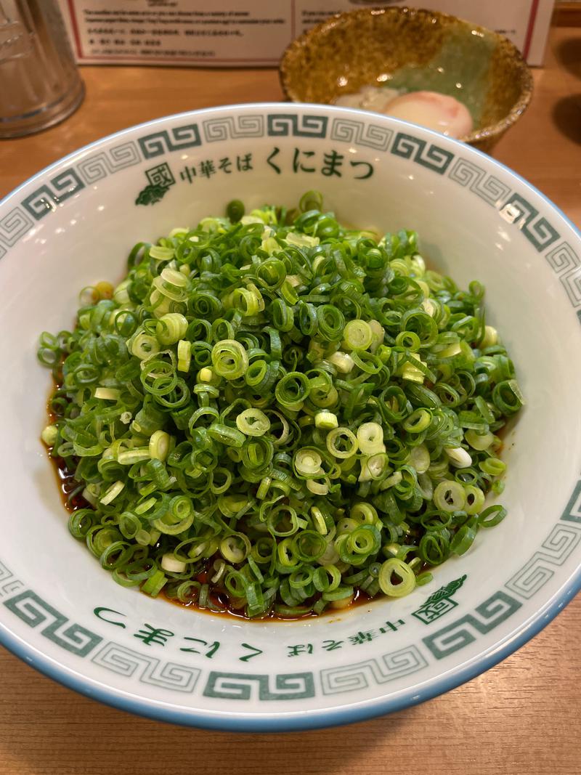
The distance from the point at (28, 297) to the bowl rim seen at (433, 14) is 231mm.
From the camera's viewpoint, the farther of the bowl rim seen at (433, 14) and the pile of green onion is the bowl rim.
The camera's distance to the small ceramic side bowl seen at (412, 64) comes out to 425mm.
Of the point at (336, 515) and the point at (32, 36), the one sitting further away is the point at (32, 36).
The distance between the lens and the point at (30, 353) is 307mm.
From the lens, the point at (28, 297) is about 307mm away.
